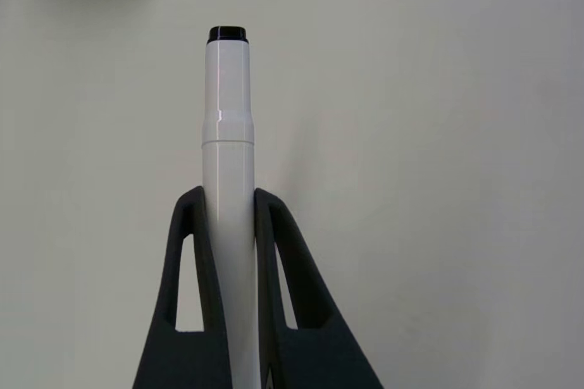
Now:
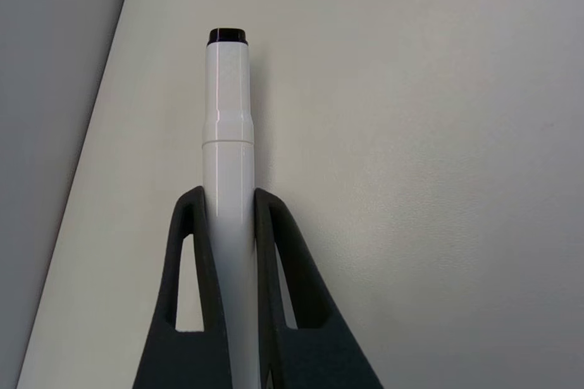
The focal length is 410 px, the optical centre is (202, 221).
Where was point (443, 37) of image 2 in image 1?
[102, 91]
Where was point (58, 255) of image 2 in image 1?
out of view
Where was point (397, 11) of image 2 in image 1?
[88, 75]
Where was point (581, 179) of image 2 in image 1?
[132, 157]
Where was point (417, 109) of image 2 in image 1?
[88, 122]
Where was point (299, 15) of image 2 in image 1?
[50, 68]
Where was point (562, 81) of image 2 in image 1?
[134, 117]
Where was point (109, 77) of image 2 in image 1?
out of view
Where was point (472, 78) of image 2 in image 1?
[108, 111]
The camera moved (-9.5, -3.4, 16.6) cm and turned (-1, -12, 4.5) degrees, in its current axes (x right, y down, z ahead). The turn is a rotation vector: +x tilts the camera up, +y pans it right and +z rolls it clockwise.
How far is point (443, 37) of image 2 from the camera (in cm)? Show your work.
Same point in image 1: (102, 91)
Lens distortion: small
Without the rotation = (102, 91) rotated by (1, 12, -4.5) degrees = (180, 92)
Disparity in x = 180 − 443 = -263 px
Pixels from centre = 180 − 202 = -22 px
Depth = (focal length × move right − pixels from centre × move ahead) ÷ disparity = (410 × (-9.5) − (-22) × 16.6) ÷ (-263) = (-3895 − (-365.2)) ÷ (-263) = -3529.8 ÷ (-263) = 13.4 cm
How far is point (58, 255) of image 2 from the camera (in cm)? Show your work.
Same point in image 1: out of view, so can't triangulate
Depth by eye ≈ 19.8 cm
